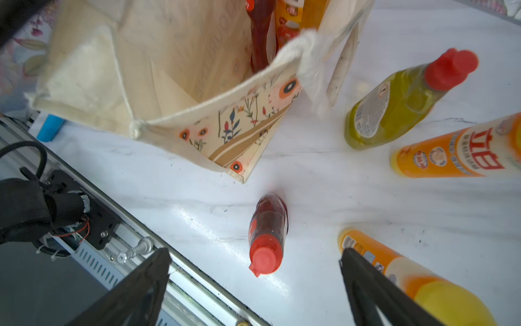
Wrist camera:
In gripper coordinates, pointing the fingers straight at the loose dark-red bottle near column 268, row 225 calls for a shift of 0.013 m to the right and 0.061 m down.
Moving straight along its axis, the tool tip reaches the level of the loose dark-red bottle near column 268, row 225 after 0.081 m.
